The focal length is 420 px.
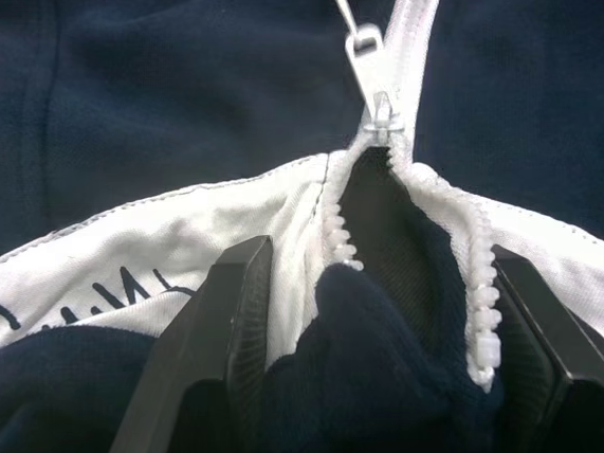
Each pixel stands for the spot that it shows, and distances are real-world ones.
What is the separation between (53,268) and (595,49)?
0.145m

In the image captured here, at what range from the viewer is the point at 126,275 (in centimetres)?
9.8

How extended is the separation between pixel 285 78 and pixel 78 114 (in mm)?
55

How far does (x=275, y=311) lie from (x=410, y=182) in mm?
40

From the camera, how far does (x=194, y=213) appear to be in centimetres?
9.9

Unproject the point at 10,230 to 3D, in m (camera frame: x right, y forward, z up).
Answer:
(-0.073, 0.104, -0.001)

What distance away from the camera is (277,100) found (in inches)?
4.27

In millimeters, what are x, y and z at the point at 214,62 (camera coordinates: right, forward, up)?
(-23, 110, 43)

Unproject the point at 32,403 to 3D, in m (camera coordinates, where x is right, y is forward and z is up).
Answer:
(-0.045, 0.069, -0.030)

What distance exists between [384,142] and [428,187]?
0.016 meters

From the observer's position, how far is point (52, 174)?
0.348 ft

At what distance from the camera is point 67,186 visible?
0.106m

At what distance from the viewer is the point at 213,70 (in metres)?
0.110

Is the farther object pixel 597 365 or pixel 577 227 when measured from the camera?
pixel 577 227

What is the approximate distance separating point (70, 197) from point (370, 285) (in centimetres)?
8.1

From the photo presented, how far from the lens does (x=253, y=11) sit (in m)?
0.111

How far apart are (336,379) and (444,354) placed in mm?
17

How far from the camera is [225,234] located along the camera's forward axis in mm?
100

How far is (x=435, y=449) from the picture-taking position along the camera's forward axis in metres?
0.063

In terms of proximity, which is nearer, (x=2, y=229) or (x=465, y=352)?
(x=465, y=352)
